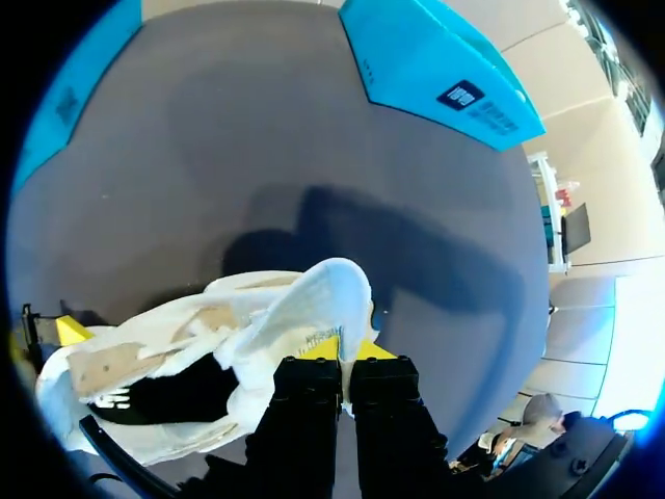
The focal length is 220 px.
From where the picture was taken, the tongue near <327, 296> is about 120 mm away.
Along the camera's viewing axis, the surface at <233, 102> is 155 mm out.
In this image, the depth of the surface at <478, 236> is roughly 287 mm.
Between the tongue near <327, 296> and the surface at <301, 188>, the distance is 105 mm.
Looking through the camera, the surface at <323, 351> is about 96 mm away.
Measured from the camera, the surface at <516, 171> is 418 mm away.
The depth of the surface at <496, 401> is 320 mm.
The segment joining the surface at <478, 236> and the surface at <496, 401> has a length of 381 mm.
